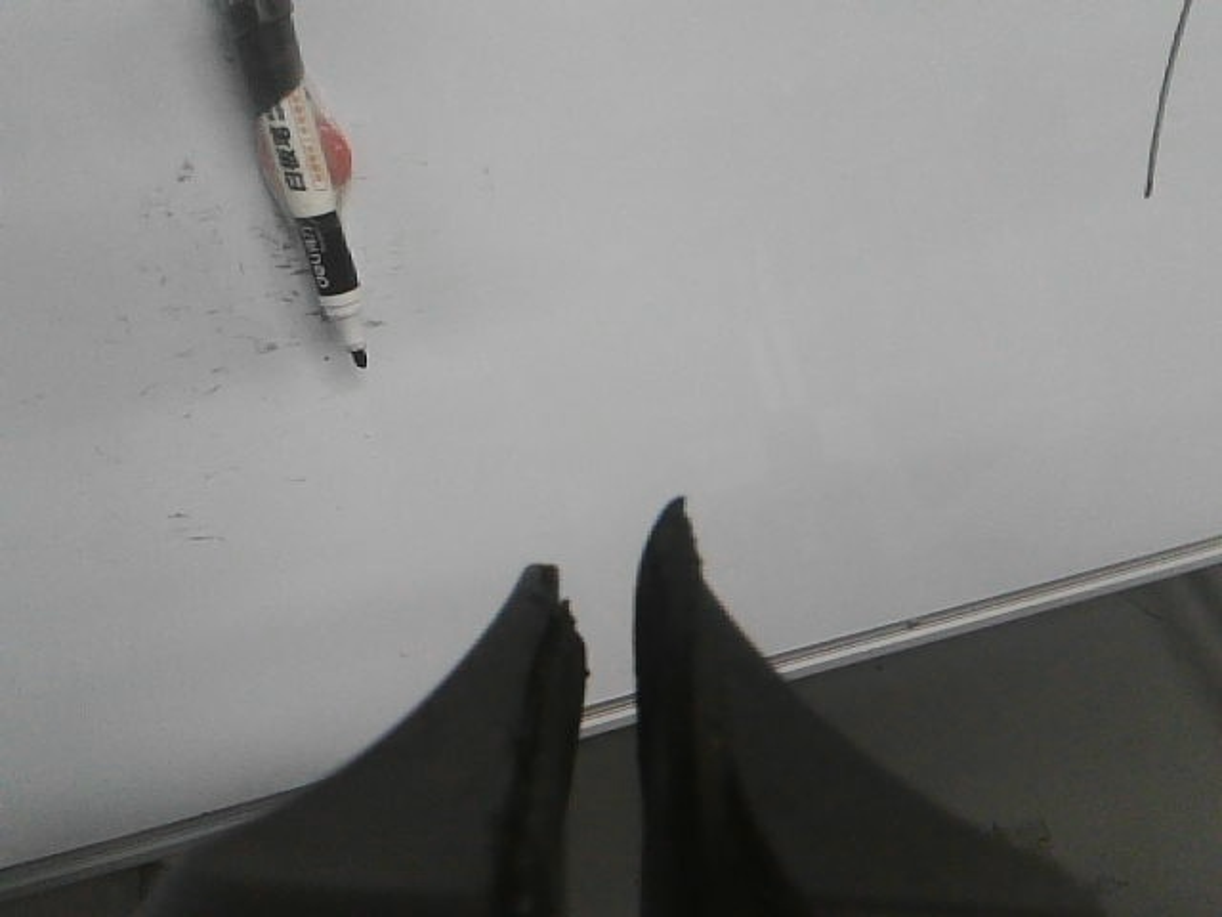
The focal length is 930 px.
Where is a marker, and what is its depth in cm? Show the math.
Location: (291, 138)
Endpoints: (274, 189), (330, 175)
Size in pixels = sqrt((330 - 274)**2 + (189 - 175)**2) = 58 px
Real size ~ 1.9 cm
Distance = focal length * real size / size in pixels = 930 * 1.9 / 58 = 30.5 cm
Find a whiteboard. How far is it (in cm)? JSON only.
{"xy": [825, 268], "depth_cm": 38.7}
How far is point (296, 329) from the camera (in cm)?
35.2
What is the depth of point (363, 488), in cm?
38.4
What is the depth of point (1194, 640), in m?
1.20
